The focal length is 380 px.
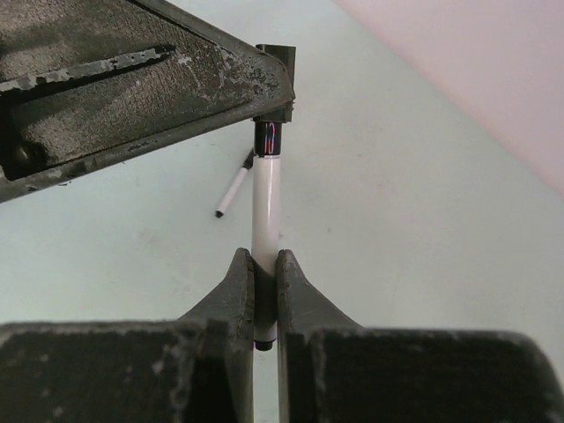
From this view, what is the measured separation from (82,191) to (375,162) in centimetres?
38.8

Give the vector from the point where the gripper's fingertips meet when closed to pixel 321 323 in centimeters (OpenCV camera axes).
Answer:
(1.4, 0.5, -7.0)

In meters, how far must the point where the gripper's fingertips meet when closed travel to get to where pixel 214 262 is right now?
0.27

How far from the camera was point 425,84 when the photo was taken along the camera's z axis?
684mm

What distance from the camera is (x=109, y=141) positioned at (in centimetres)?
10.1

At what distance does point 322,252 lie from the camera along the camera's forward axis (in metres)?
0.46

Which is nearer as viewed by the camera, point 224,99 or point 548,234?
point 224,99

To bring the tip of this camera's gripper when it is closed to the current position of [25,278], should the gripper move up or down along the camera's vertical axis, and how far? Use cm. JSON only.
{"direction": "down", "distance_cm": 4.3}

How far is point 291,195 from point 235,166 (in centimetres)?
7.8

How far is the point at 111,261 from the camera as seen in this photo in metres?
0.37

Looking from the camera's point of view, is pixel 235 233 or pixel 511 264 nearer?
pixel 235 233

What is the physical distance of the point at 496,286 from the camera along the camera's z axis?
0.55 meters

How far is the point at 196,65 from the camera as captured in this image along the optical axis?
0.10 m

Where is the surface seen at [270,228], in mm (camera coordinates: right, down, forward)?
(-4, 6, 128)

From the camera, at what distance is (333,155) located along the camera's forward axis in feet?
1.75

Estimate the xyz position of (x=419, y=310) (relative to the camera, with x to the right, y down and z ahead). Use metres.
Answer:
(0.174, 0.125, 0.485)

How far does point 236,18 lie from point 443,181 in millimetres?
404

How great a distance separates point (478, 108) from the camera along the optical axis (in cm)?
68.4

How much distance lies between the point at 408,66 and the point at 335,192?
0.33m

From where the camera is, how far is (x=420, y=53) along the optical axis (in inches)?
26.48

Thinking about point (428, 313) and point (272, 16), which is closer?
point (428, 313)

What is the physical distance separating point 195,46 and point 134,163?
1.130 feet

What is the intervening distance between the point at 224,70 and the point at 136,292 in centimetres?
31.3

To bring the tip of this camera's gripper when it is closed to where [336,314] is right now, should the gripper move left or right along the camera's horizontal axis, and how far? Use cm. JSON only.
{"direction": "right", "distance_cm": 1.8}

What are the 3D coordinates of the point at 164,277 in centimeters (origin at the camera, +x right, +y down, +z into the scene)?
(-12.0, 6.7, 38.2)

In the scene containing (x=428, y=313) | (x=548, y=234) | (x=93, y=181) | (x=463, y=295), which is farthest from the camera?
(x=548, y=234)

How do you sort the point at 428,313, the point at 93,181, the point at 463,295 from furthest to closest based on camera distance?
the point at 463,295, the point at 428,313, the point at 93,181
